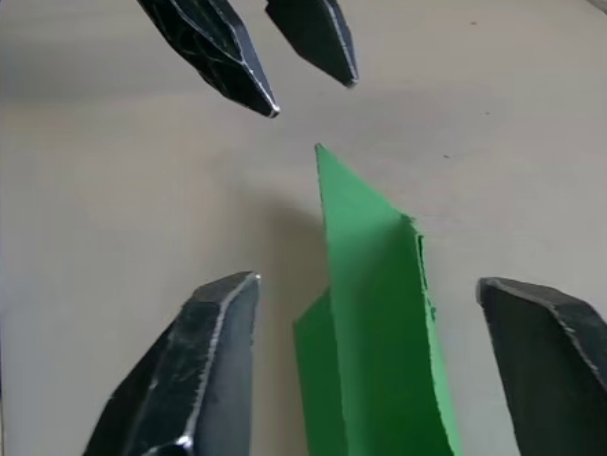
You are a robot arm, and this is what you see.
Could you estimate how far the paper near (372, 356) is from the camera?
about 15 centimeters
Could you estimate how far point (7, 425) is from the camera?
about 18 centimeters
Could you estimate how far point (8, 444) is from the camera?
about 18 centimeters
Could you estimate how far point (22, 368) is from the camera?
about 19 centimeters
Could you estimate how far point (236, 203) is from the camera?
about 24 centimeters
Could you estimate how far point (403, 219) is from the camera?
about 20 centimeters
